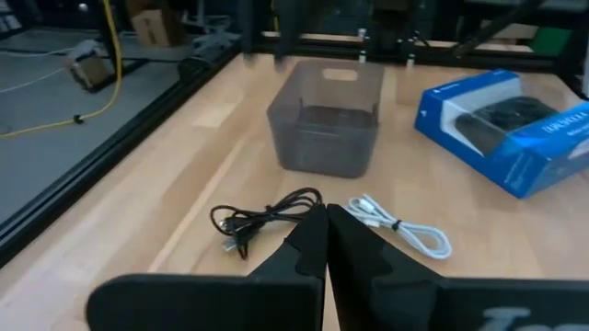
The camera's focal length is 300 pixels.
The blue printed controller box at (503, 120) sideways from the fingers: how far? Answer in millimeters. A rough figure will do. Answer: 257 millimeters to the right
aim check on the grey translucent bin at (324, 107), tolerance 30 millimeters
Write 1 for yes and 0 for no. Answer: 0
